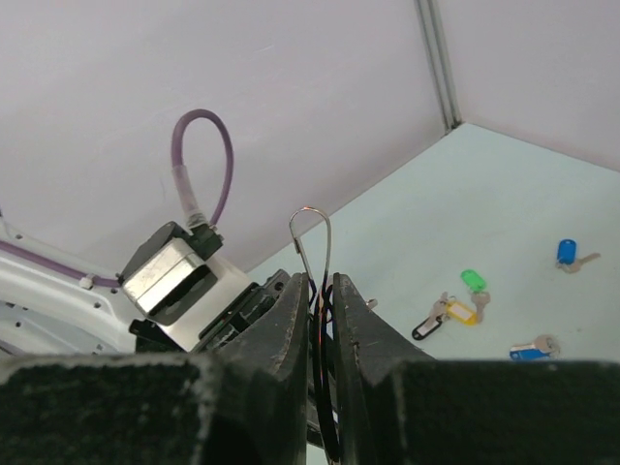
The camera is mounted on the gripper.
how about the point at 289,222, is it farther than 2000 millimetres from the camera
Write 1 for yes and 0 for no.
0
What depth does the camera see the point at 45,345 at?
Depth: 466 millimetres.
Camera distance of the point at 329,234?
About 777 millimetres from the camera.
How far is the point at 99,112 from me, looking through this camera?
670 millimetres or so.
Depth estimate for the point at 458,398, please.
It's 33 millimetres away.
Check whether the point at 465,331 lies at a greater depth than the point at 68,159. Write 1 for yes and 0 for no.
0
